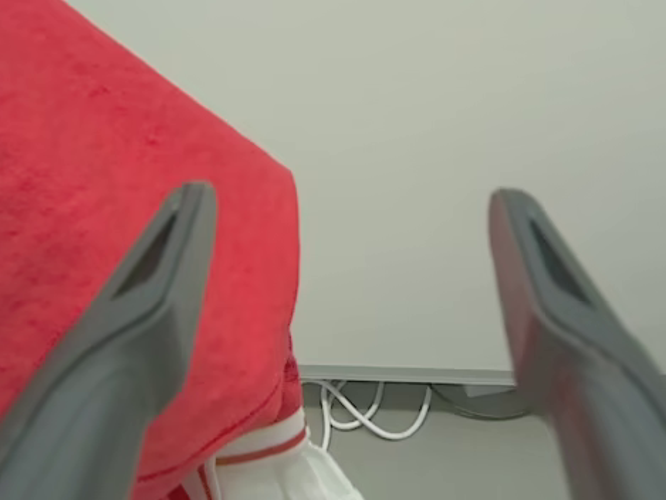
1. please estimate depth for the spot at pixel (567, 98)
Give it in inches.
around 25.6in
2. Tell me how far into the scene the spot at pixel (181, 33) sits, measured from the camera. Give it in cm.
around 70.2cm
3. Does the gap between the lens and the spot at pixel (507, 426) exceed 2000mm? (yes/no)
no
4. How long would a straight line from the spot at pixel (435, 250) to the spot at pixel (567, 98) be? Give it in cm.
around 21.4cm
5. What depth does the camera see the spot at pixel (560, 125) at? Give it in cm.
around 66.4cm
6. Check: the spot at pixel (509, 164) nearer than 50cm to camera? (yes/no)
no
